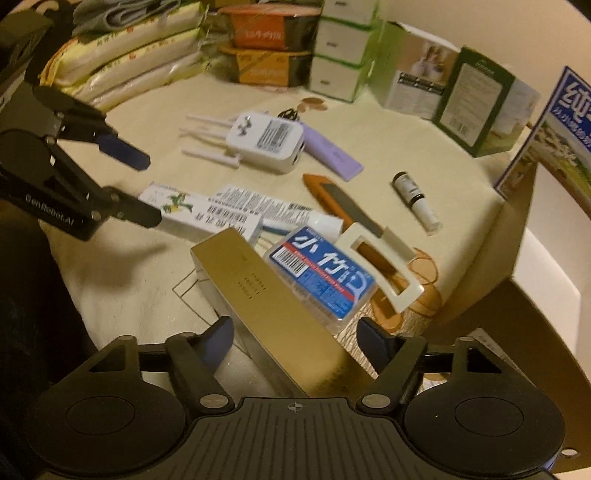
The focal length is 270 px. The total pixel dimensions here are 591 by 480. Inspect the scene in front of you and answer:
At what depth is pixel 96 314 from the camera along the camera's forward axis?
0.630ft

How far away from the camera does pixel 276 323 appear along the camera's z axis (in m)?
0.15

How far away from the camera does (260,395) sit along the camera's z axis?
0.585ft

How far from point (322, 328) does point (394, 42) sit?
546 millimetres

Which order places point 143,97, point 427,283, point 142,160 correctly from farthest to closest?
point 143,97
point 427,283
point 142,160

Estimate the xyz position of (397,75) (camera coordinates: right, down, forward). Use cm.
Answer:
(19.7, -34.7, 42.3)

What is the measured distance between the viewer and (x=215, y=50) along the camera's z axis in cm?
54.3

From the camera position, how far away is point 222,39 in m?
0.53

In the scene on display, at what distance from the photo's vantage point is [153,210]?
0.18 m

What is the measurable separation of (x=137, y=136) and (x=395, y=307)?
0.41 meters

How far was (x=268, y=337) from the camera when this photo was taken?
5.80 inches

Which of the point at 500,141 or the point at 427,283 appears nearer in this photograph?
the point at 427,283

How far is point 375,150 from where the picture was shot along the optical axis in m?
0.38

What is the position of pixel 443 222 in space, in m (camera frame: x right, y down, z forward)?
(0.188, -0.041, 0.313)

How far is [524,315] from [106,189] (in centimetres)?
26.3

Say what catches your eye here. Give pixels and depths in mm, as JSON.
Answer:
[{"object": "white clip", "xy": [381, 270], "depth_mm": 232}, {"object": "orange knife", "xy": [332, 199], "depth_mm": 282}, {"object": "blue case", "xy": [321, 273], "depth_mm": 209}, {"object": "gold box", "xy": [266, 295], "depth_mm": 162}]

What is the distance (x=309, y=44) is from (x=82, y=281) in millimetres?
536

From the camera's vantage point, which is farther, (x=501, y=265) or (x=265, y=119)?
(x=265, y=119)
